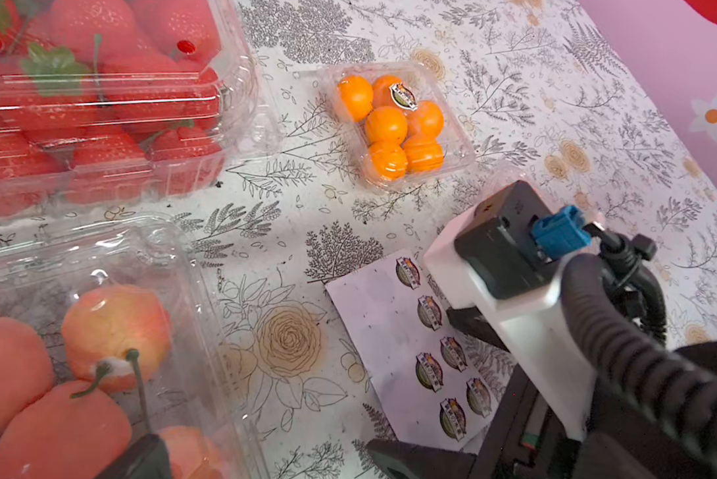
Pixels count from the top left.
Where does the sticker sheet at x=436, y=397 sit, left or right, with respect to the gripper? right
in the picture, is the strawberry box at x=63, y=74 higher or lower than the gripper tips higher
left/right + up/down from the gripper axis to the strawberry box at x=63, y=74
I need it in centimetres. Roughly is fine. left by 14 centimetres; up by 4 centimetres
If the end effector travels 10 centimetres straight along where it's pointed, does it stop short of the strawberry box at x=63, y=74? yes
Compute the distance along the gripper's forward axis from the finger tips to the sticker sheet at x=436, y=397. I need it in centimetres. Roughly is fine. 13 centimetres
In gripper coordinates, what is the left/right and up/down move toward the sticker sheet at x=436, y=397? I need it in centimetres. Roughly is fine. right by 3 centimetres; down by 13 centimetres
